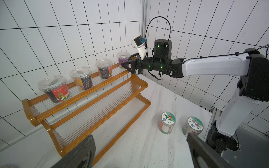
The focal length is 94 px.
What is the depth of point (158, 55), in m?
0.365
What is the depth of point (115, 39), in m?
0.694
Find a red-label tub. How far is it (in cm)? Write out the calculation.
Location: (53, 88)
Opposite edges: (50, 76), (57, 102)
Size in the image = √((57 − 50)² + (102 − 76)²) = 27 px
True size ≈ 8.1 cm
Depth = focal length × true size ÷ size in the image = 94 × 8.1 ÷ 27 = 28.2 cm
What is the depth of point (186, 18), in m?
0.609
